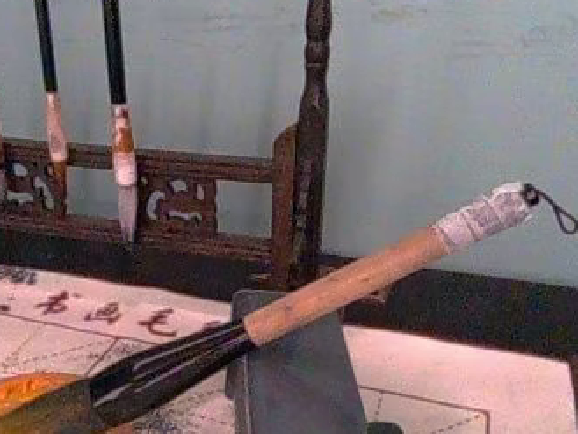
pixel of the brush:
(255, 322)
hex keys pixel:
not found
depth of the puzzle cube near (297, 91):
no puzzle cube visible
